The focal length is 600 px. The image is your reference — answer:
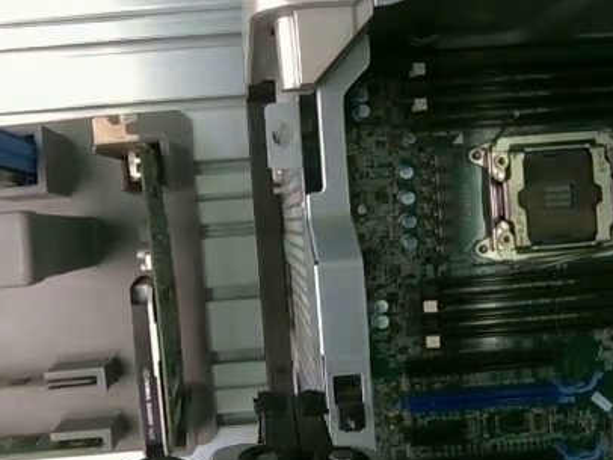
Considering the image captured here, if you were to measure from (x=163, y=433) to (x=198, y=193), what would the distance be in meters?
0.146

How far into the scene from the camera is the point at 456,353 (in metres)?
0.366

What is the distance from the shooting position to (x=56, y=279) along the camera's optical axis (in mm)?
350

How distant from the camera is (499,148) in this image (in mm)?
366

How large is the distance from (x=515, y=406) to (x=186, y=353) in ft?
0.663

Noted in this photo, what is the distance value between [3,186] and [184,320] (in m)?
0.131

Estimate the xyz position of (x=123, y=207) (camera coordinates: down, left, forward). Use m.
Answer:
(-0.014, 0.112, 0.354)

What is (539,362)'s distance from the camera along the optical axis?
37.0cm

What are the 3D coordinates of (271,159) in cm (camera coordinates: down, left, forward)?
(-2.6, 1.3, 21.7)

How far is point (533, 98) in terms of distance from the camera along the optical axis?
1.205 ft

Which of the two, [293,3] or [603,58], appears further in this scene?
[603,58]

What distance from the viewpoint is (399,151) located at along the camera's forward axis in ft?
1.185

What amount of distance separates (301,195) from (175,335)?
0.143 meters

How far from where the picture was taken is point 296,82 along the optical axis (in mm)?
213

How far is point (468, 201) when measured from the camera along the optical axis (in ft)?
1.199

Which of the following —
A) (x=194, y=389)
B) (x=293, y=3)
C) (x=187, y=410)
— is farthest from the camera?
(x=194, y=389)

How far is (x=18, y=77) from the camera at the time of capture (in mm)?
355

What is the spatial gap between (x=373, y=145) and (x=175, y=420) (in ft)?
0.631

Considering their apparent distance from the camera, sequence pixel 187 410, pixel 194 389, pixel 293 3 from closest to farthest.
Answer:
pixel 293 3
pixel 187 410
pixel 194 389

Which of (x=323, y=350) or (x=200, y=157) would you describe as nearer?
(x=323, y=350)

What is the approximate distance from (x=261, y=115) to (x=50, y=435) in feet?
0.736

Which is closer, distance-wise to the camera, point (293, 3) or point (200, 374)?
point (293, 3)

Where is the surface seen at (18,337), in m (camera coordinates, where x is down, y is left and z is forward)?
(0.066, 0.175, 0.348)
